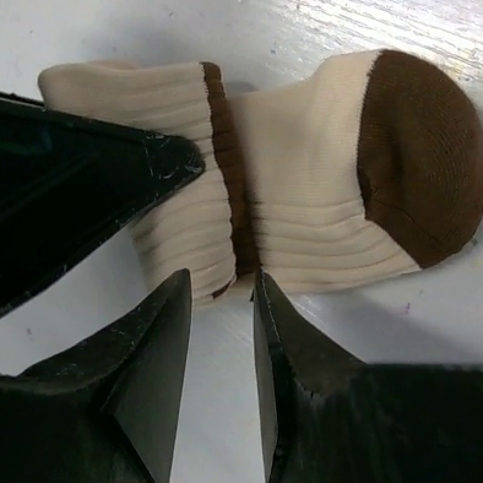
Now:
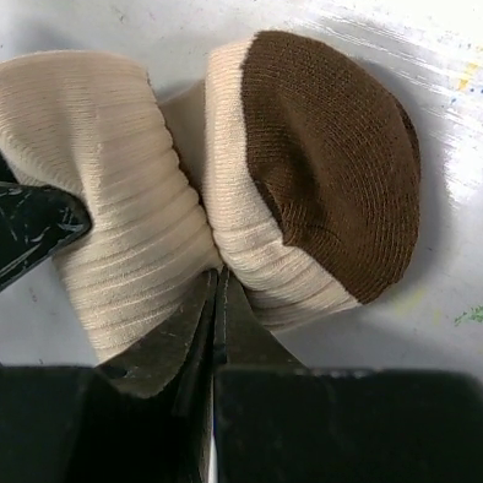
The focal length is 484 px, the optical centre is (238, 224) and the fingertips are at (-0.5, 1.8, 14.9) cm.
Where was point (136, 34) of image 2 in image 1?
[184, 28]
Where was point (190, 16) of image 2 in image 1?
[237, 17]
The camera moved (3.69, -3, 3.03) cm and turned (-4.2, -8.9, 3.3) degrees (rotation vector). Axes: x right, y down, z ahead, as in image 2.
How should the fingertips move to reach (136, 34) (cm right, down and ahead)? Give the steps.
Match in image 1: (184, 28)
Lens distortion: small
Corrected for the turn = (184, 28) rotated by (4.2, 8.9, -3.3) degrees = (246, -12)
Parallax in x = 246 - 136 = 110 px
Pixels from centre = 246 - 238 = 8 px
Depth = (focal length * move right - pixels from centre * move ahead) / parallax = (484 * 3.69 - 8 * 3.03) / 110 = (1785.96 - 24.24) / 110 = 1761.72 / 110 = 16.0 cm
Right of the camera = (x - centre x) * depth / focal length = (136 - 238) * 16.0 / 484 = -3.4 cm
Down from the camera = (y - centre y) * depth / focal length = (34 - 224) * 16.0 / 484 = -6.3 cm
From the fingertips = (right, down, depth) - fingertips = (-3.4, -6.3, 16.0) - (-0.5, 1.8, 14.9) = (-2.9, -8.1, 1.1) cm
Between the fingers? no
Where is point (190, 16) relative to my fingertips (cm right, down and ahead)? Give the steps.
Match in image 1: (237, 17)
Lens distortion: small
Corrected for the turn = (237, 17) rotated by (4.2, 8.9, -3.3) degrees = (300, -31)
Parallax in x = 300 - 190 = 110 px
Pixels from centre = 300 - 238 = 62 px
Depth = (focal length * move right - pixels from centre * move ahead) / parallax = (484 * 3.69 - 62 * 3.03) / 110 = (1785.96 - 187.86) / 110 = 1598.1 / 110 = 14.5 cm
Right of the camera = (x - centre x) * depth / focal length = (190 - 238) * 14.5 / 484 = -1.4 cm
Down from the camera = (y - centre y) * depth / focal length = (16 - 224) * 14.5 / 484 = -6.2 cm
From the fingertips = (right, down, depth) - fingertips = (-1.4, -6.2, 14.5) - (-0.5, 1.8, 14.9) = (-0.9, -8.0, -0.4) cm
Between the fingers? no
